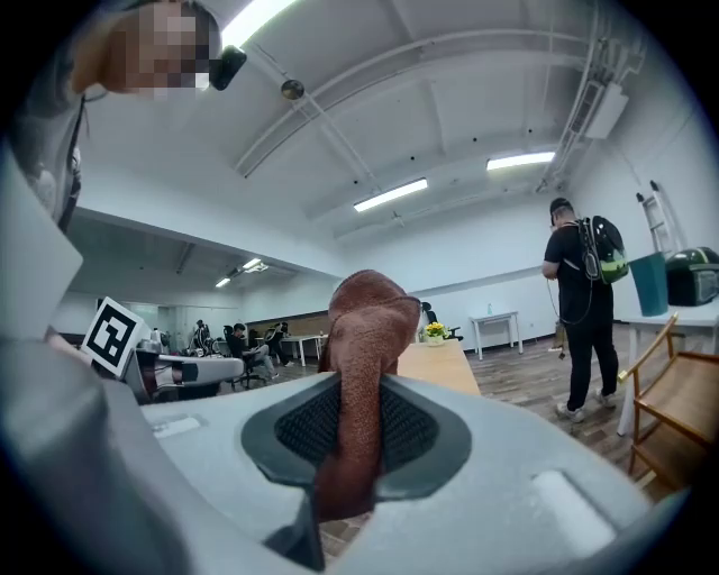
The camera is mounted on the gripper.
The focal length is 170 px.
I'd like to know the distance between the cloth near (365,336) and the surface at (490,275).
3.69 metres
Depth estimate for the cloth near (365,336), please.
0.11 metres
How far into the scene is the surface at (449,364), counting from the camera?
0.77 metres
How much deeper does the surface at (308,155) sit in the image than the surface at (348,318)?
1.94 metres
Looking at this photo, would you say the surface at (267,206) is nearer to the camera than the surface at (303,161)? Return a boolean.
false
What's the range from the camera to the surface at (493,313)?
2.78 metres
